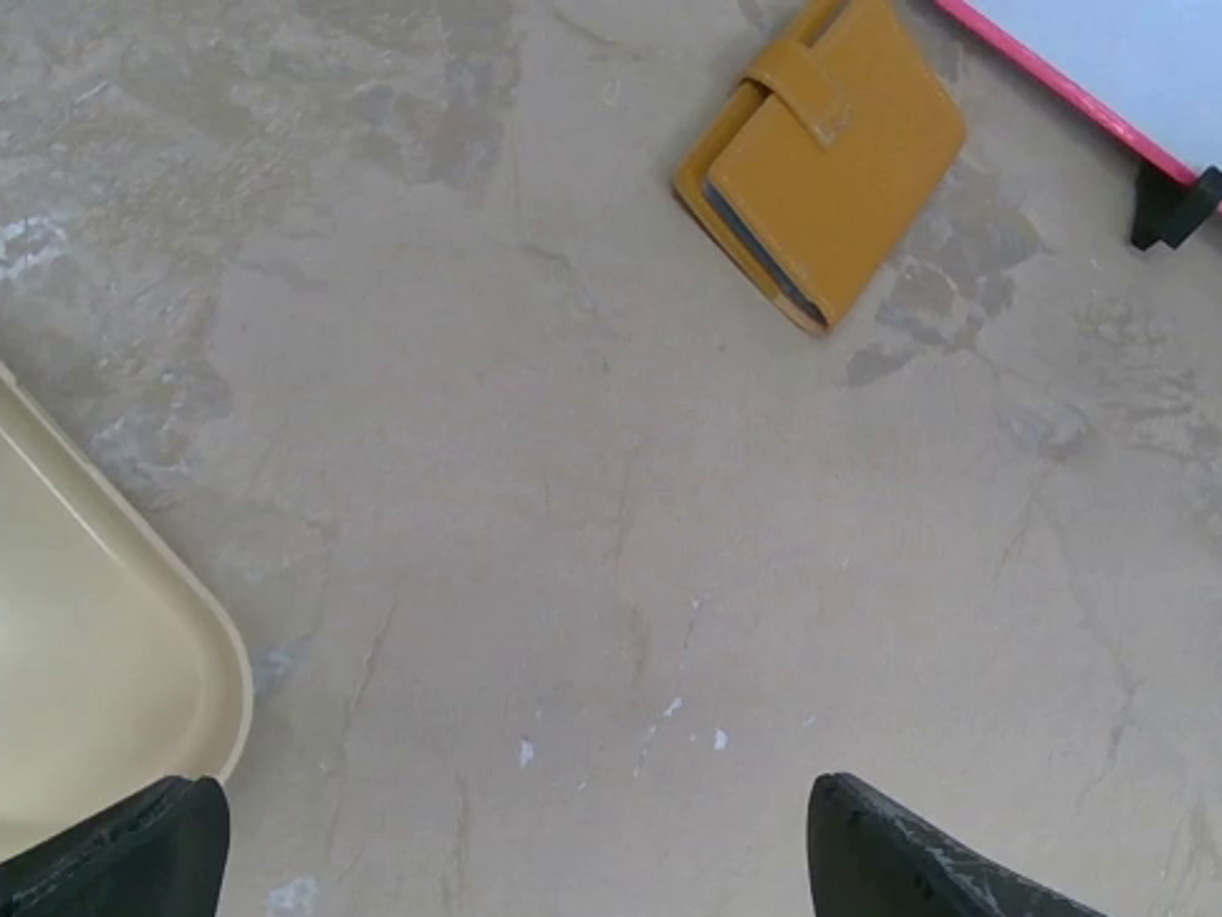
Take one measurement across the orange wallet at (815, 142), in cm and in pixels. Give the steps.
Real size ≈ 8.0 cm
Endpoints: (737, 86), (915, 214)
Size in pixels = sqrt((915 - 737)^2 + (214 - 86)^2) = 219 px
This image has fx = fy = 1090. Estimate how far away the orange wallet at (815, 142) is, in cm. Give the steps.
Depth = focal length * real size / size in pixels = 1090 * 8.0 / 219 = 39.8 cm
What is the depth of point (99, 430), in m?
0.304
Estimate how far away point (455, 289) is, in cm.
34.4
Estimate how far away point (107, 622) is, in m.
0.303
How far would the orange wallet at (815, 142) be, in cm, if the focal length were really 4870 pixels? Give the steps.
Depth = focal length * real size / size in pixels = 4870 * 8.0 / 219 = 177.9 cm
